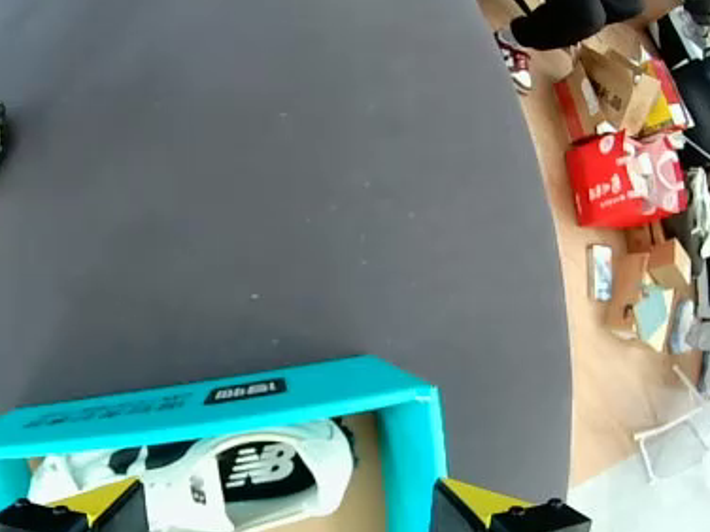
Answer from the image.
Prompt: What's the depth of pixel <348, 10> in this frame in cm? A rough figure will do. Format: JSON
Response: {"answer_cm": 39}

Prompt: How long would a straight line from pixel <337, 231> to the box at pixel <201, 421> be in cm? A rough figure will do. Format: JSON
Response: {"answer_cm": 21}

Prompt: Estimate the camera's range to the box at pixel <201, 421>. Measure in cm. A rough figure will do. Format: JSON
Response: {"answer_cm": 19}

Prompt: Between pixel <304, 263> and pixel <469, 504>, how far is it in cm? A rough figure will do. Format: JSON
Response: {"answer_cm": 28}

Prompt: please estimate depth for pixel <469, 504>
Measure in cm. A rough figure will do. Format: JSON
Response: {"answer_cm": 8}

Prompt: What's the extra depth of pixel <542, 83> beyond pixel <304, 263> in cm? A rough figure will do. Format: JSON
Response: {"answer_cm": 101}

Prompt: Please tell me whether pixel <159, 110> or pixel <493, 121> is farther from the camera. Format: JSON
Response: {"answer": "pixel <493, 121>"}

